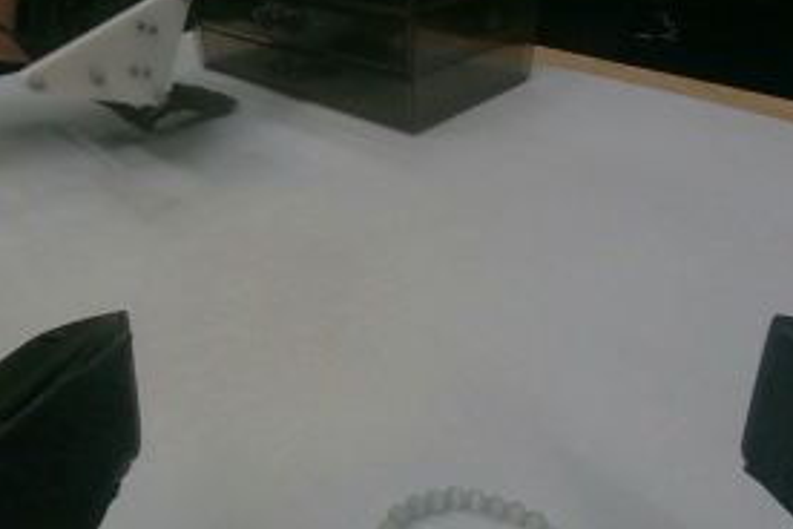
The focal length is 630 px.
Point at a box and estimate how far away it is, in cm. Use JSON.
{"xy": [392, 38], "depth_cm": 36.2}
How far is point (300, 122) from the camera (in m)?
0.408
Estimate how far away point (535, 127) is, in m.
0.386
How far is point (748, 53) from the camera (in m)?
1.524
